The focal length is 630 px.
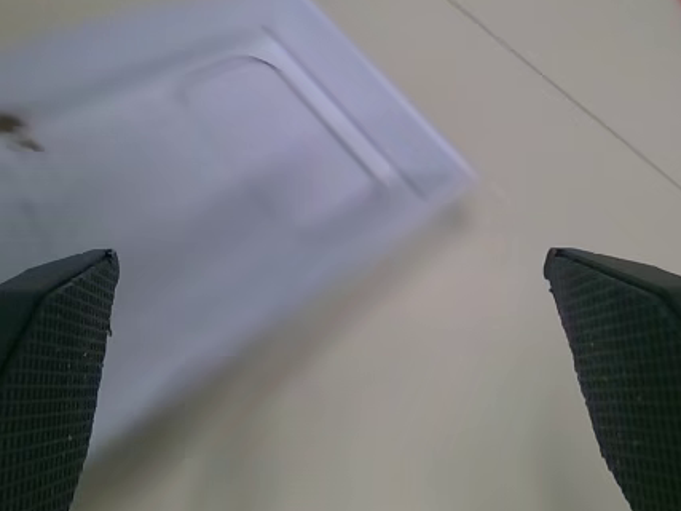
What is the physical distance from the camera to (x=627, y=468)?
86mm

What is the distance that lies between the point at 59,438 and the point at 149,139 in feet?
0.46

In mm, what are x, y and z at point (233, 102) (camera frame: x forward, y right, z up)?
(218, -38, 54)

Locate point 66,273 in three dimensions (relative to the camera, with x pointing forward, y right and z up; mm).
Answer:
(81, -37, -3)

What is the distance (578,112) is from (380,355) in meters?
0.18

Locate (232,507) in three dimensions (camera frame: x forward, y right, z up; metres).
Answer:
(0.150, -0.026, -0.060)

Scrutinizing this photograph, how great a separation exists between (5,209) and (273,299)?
0.260 ft

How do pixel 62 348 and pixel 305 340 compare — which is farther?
pixel 305 340

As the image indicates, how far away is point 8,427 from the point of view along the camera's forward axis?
6.1 centimetres

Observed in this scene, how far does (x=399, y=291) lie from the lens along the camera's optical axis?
203mm

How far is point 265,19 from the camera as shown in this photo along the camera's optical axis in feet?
0.77

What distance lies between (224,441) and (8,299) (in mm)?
96

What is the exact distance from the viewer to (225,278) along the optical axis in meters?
0.18

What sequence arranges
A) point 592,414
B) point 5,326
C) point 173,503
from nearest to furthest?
point 5,326 → point 592,414 → point 173,503

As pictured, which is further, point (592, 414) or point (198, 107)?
point (198, 107)

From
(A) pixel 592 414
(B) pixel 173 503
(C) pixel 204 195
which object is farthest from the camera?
(C) pixel 204 195

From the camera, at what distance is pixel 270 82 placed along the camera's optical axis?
23.1cm

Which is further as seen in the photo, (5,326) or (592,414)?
(592,414)

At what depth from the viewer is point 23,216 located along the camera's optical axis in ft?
0.55

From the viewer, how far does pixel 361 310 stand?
194 millimetres

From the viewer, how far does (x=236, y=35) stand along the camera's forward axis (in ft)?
0.77

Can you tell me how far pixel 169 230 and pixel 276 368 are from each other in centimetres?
5.0

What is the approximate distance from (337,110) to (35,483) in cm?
18.0
